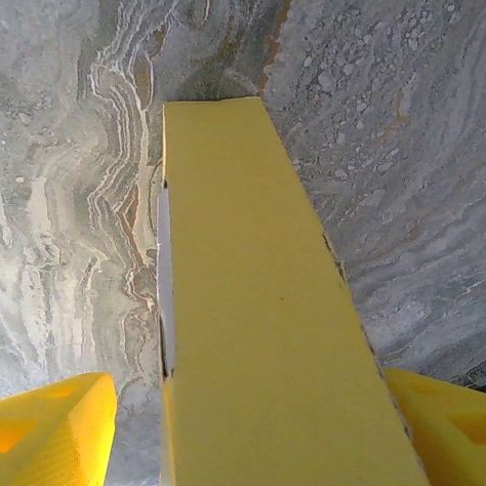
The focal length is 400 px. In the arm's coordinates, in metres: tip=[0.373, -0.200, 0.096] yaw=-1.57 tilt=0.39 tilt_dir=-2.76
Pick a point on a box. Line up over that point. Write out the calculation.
Box: at (258, 301)
Going straight down, the gripper lands at: (204, 180)
Offset right in the picture ≈ 0.005 m
Offset up in the picture ≈ 0.031 m, ignoring height (the point only appears below the landing spot because of the viewpoint)
Picture right, in the arm's axes = (cos(yaw), sin(yaw)) = (cos(-1.57), sin(-1.57)) = (0.001, -1.000)
Picture up, in the arm's axes = (-sin(yaw), cos(yaw)) = (1.000, 0.001)
Move = offset right * picture right + offset up * picture up = 0.005 * (0.001, -1.000) + 0.031 * (1.000, 0.001) = (0.031, -0.005) m
Target = tip + move = (0.373, -0.200) + (0.031, -0.005) = (0.404, -0.205) m
Length of the move = sqrt(0.031^2 + (-0.005)^2) = 0.031 m
Lined up to begin with (within 0.02 m)? 0.031 >= 0.02, so no
